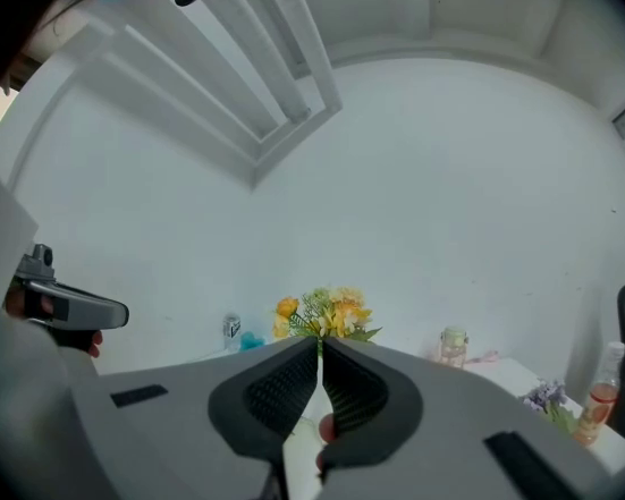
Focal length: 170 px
(1) Please tell me the depth of pixel (203, 115) as seen from the camera.
Solution: 59.4 cm.
(2) Kindly provide the distance between pixel (203, 115) and pixel (256, 236).
Solution: 64.0 cm.
(3) Pixel (390, 246) or pixel (256, 236): which one is nearer the camera?
Solution: Pixel (390, 246).
(4) How far is pixel (337, 98) from me, looking through this camera?
Solution: 71.7 cm.
(5) Guess how far pixel (169, 227) is from the lens.
Solution: 50.8 cm.
